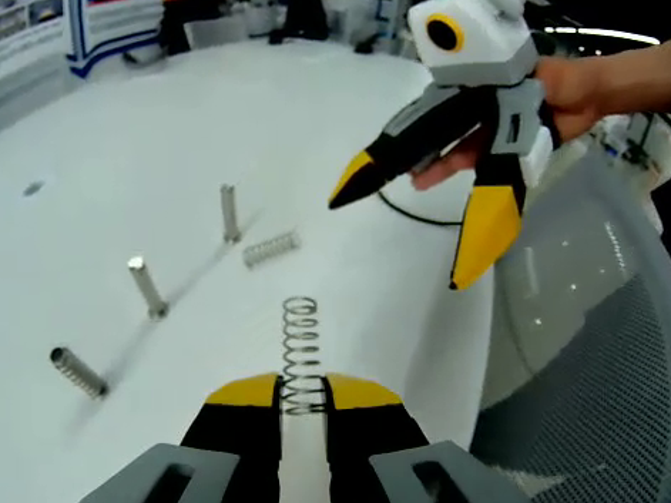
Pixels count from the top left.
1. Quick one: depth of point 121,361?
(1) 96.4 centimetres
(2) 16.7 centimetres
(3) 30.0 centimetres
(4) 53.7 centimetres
2
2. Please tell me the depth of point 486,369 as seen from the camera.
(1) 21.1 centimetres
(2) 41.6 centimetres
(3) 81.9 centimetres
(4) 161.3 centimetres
1
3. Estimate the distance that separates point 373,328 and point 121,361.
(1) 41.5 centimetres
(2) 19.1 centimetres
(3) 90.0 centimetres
2
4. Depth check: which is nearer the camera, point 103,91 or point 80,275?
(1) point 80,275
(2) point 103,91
1
